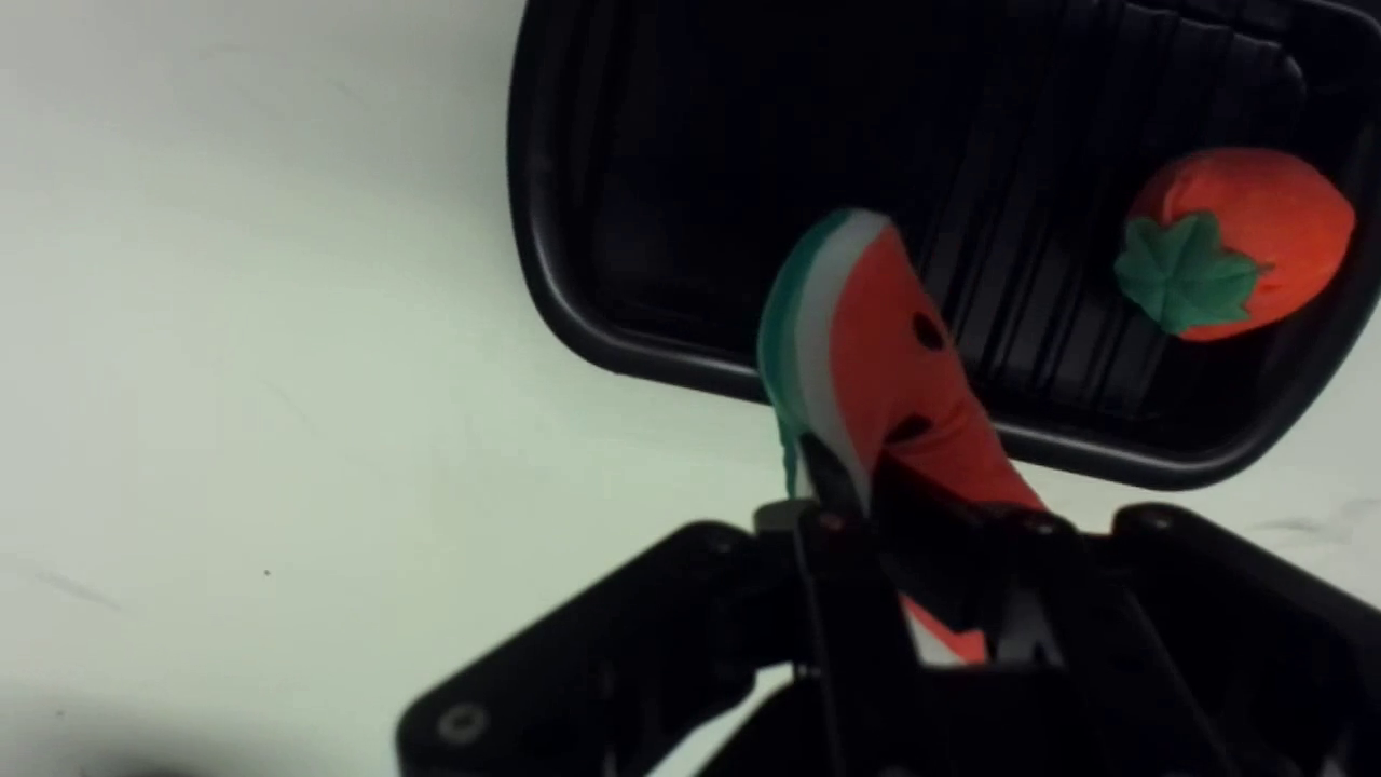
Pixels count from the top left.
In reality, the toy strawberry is 0.052 m wide.
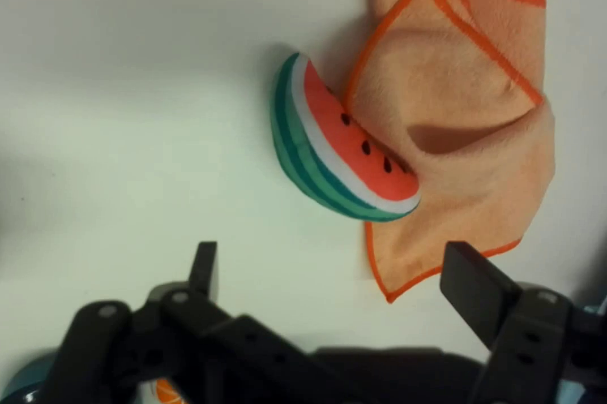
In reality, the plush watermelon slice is 0.052 m wide.
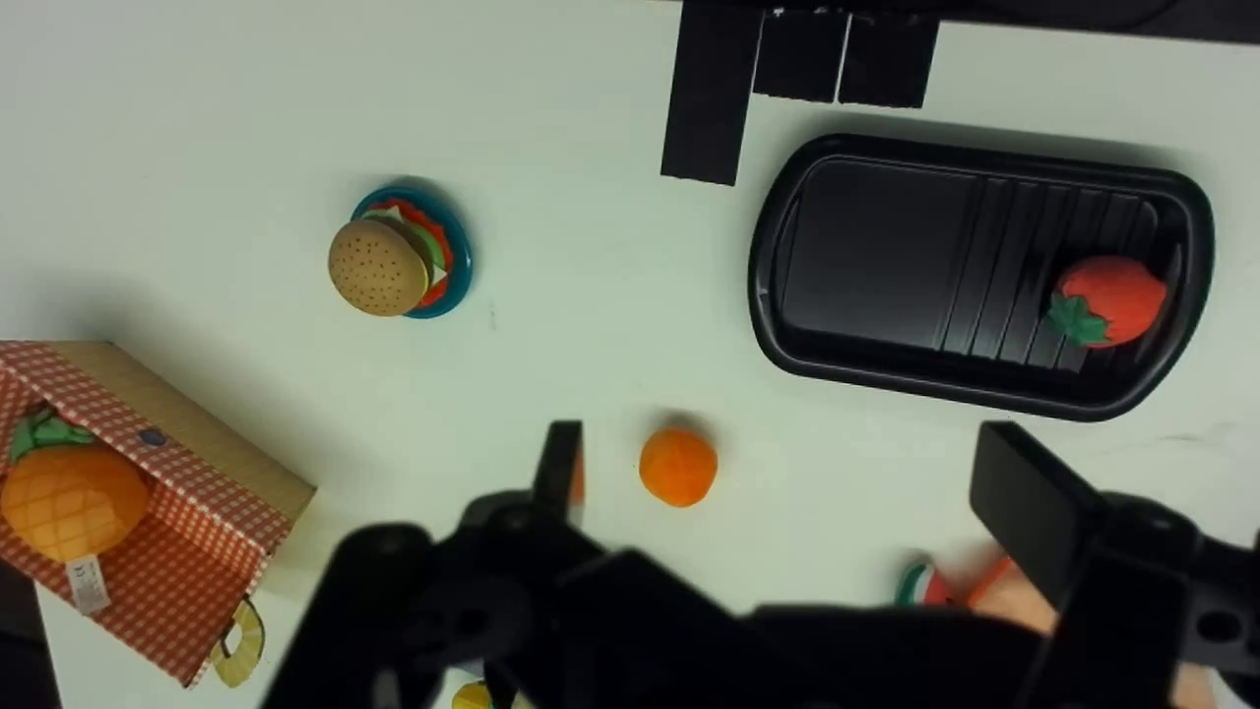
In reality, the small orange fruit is 0.054 m wide.
